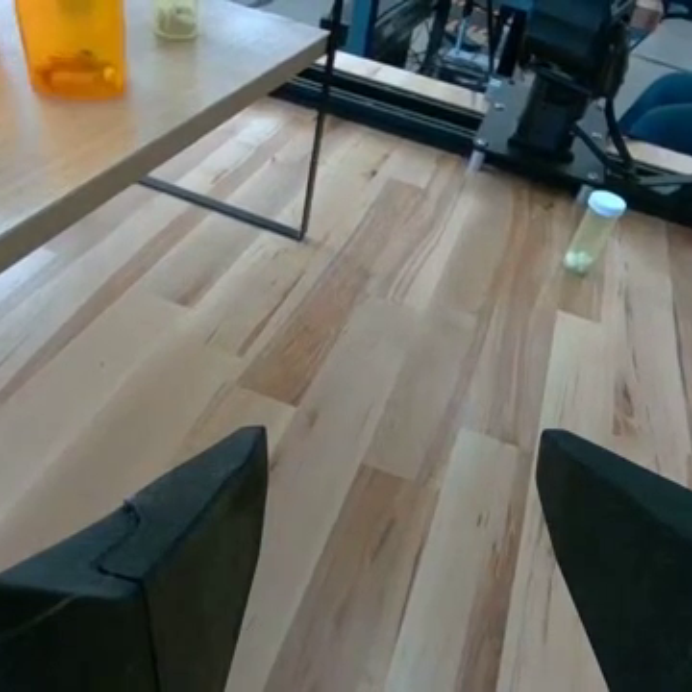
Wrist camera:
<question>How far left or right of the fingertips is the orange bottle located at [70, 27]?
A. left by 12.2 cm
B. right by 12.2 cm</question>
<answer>A.</answer>
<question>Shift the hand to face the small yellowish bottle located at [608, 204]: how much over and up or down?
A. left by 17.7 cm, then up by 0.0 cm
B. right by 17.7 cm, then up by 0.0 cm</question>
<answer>B.</answer>
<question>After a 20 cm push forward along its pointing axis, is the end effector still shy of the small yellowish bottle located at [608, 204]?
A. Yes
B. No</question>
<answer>A.</answer>
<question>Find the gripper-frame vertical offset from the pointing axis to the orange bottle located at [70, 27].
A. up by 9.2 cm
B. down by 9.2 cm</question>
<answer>A.</answer>
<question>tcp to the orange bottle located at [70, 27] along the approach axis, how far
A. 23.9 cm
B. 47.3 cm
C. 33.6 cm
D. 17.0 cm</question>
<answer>D.</answer>
